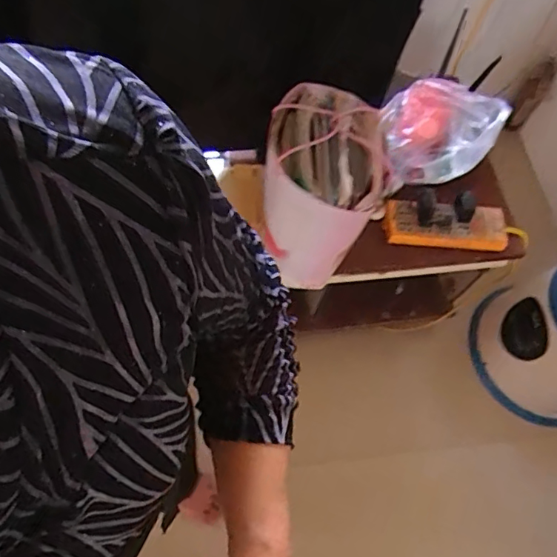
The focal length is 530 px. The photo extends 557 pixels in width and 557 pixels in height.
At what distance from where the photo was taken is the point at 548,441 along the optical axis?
4.775 ft

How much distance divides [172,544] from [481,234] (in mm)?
946

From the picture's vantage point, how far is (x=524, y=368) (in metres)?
1.403

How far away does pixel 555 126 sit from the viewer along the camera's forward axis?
1.776m

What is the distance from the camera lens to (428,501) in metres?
1.383

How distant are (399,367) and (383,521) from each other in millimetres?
410

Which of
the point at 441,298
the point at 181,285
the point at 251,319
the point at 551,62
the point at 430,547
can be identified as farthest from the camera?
the point at 551,62

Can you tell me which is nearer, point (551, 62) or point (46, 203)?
point (46, 203)

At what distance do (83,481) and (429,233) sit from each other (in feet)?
3.111

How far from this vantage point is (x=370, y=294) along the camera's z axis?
4.534ft

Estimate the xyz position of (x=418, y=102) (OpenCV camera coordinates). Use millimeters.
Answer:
(295, -372, 1126)

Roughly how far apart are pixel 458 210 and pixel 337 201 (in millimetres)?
412

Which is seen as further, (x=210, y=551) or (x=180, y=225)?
(x=210, y=551)

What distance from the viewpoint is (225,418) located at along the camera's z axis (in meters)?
0.402

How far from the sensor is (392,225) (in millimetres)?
1081

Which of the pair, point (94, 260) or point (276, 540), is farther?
point (276, 540)

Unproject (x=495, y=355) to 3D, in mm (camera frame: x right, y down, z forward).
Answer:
(589, 210, 1444)

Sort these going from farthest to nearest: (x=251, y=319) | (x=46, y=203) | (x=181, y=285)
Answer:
1. (x=251, y=319)
2. (x=181, y=285)
3. (x=46, y=203)

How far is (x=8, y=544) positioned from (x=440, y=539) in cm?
133.3

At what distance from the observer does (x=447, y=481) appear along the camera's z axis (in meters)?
1.392

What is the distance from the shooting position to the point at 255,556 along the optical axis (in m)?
0.344

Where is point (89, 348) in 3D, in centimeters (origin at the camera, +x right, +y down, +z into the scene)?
(-8.6, 3.2, 24.2)
